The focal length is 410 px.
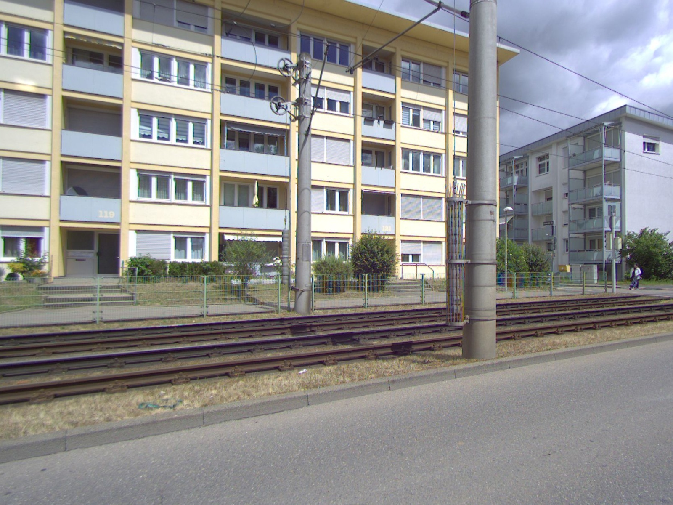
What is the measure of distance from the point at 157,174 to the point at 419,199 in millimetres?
14287

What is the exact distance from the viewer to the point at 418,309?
13.3 meters

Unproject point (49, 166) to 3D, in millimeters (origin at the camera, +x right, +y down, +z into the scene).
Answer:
(-11660, -3358, 17593)

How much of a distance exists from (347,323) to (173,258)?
9.64m

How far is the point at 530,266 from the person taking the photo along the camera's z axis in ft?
73.5

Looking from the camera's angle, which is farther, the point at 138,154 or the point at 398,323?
the point at 138,154

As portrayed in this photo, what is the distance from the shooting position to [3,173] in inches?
682

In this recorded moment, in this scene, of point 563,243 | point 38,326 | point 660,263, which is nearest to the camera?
point 38,326

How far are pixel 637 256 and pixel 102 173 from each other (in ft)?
118

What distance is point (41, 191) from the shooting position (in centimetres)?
1774

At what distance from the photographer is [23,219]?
17.5 m

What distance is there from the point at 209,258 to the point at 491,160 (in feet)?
53.0

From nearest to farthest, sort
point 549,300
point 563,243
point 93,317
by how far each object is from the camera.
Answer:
point 93,317 < point 549,300 < point 563,243

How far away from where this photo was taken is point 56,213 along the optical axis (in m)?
17.7

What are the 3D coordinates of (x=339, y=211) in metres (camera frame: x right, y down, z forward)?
(0.21, -2.16, 22.67)

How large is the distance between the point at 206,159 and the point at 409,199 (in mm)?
11473

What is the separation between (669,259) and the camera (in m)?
30.1

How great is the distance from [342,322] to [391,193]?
1489 centimetres

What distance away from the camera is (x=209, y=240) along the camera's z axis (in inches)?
784

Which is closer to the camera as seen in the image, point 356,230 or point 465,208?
point 465,208

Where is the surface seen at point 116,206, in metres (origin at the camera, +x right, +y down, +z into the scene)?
(-9.49, -1.89, 18.47)

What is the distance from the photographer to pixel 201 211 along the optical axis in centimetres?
2001
